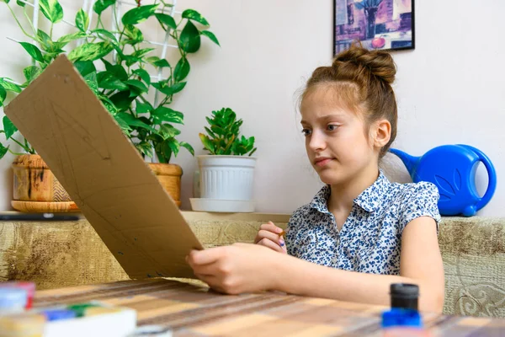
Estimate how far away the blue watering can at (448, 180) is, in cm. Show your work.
Endpoints: (388, 150), (494, 193)
Actual size ≈ 32.3 cm
Size in the image = √((494 − 388)² + (193 − 150)²) = 114 px
Focal length ≈ 500 px
Depth = focal length × actual size ÷ size in the image = 500 × 32.3 ÷ 114 = 141.7 cm
